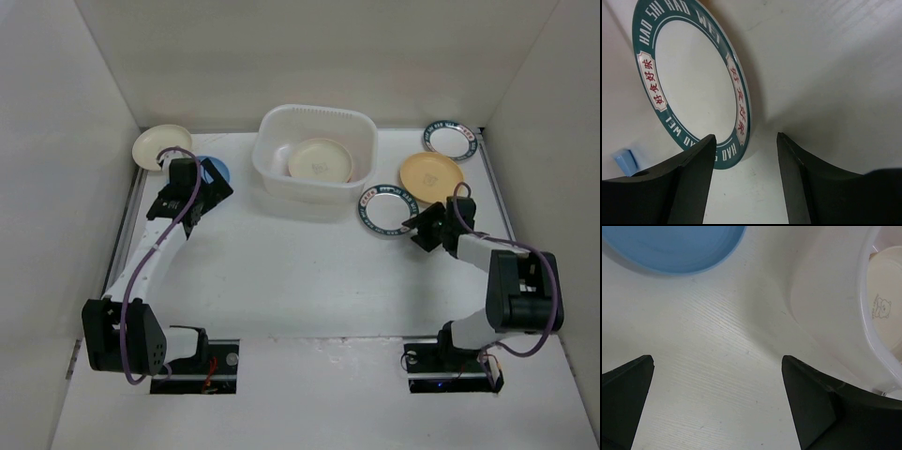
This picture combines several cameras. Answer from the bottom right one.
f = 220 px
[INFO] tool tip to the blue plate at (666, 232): 205 millimetres.
